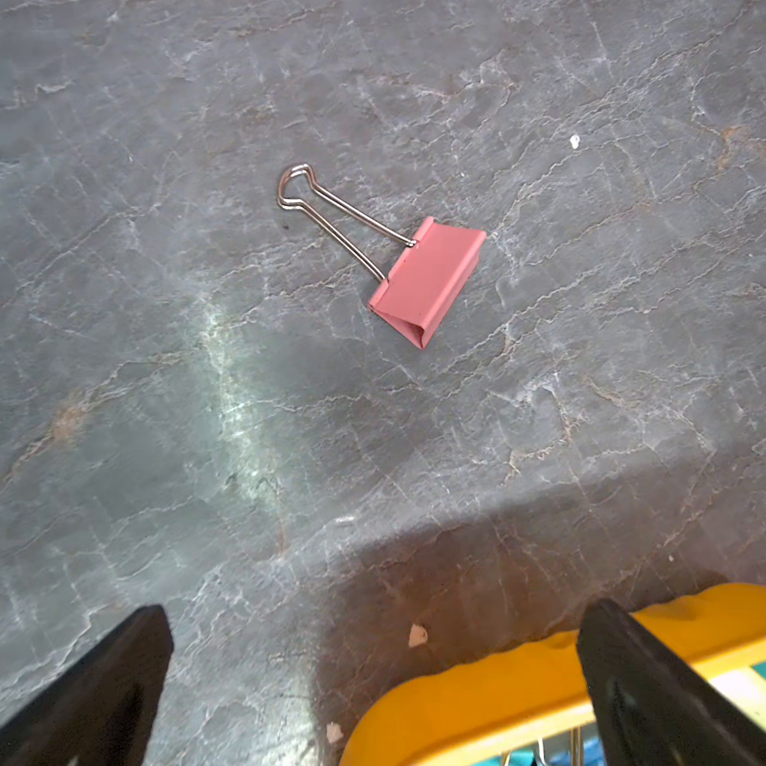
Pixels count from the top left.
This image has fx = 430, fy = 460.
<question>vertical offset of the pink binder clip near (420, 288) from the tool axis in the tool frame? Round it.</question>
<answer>It's 4 centimeters up.</answer>
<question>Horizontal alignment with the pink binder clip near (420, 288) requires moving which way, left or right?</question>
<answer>Confirmed: right.</answer>
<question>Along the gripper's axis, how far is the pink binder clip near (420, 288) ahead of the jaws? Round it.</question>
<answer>Roughly 12 centimeters.</answer>
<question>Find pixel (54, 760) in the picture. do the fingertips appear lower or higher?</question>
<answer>The fingertips are higher in the picture.</answer>
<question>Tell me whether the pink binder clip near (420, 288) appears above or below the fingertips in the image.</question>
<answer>The pink binder clip near (420, 288) appears above the fingertips in the image.</answer>
